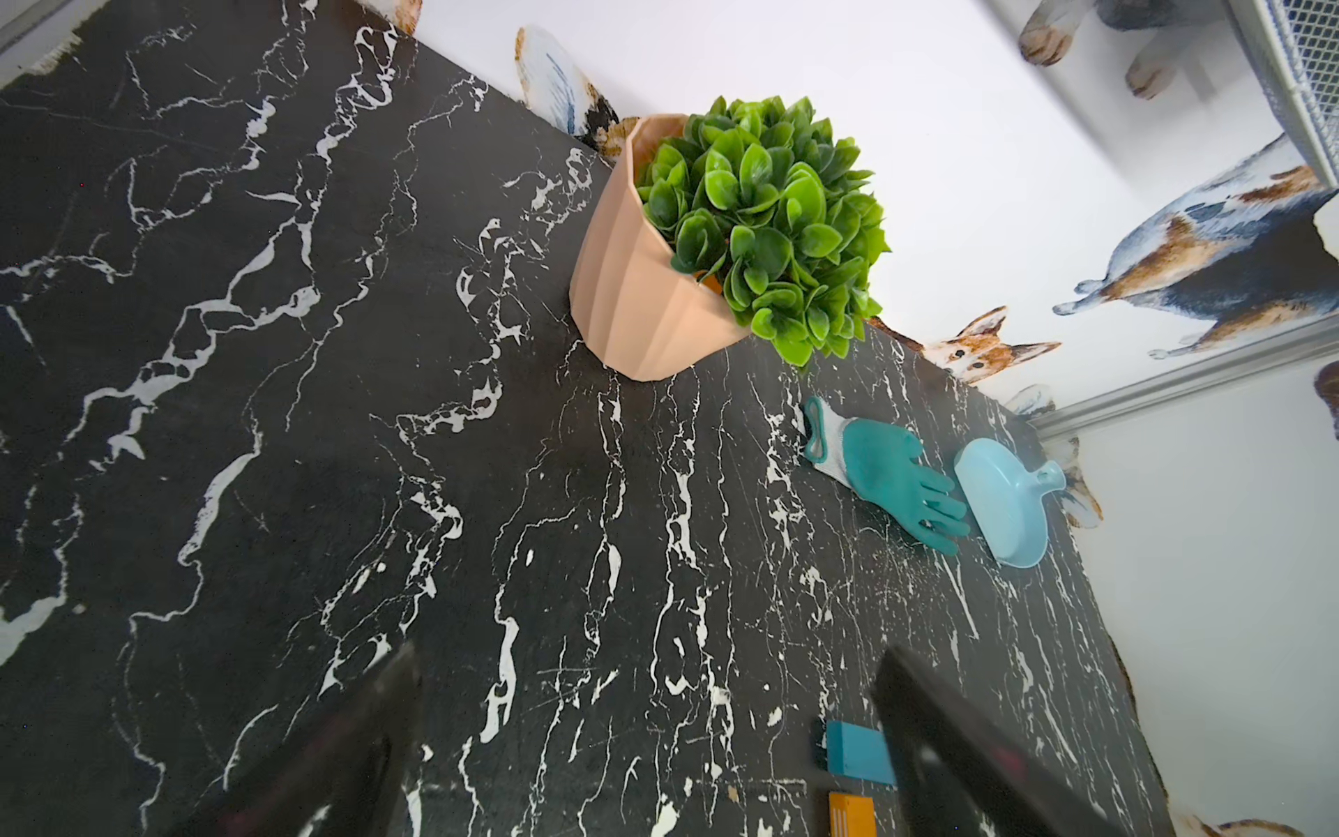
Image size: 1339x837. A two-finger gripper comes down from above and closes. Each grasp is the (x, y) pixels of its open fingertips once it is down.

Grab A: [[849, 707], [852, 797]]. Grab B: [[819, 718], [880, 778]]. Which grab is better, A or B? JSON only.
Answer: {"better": "B", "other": "blocked"}

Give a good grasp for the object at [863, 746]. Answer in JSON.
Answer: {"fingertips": [[812, 742], [882, 757]]}

